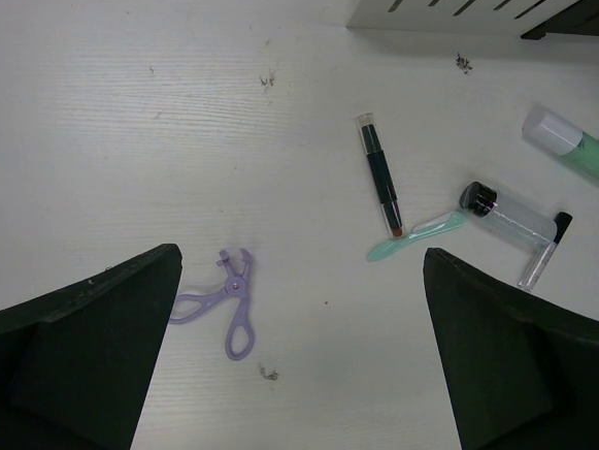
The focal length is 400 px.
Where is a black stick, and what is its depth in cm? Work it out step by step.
Pixel: (380, 174)
Edge pixels: (363, 114), (398, 236)
Size in the image = √((398 - 363)² + (236 - 114)²) = 127 px
Actual size ≈ 12.1 cm
Depth = focal length · actual size / size in the image = 400 · 12.1 / 127 = 38.1 cm
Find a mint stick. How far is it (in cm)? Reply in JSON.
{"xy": [417, 235], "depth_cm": 39.2}
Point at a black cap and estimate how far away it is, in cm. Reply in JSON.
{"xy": [478, 198], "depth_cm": 37.3}
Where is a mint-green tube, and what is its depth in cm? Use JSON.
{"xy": [588, 151], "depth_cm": 39.4}
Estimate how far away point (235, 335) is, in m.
0.365
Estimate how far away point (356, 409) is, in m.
0.383
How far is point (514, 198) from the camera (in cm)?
41.2
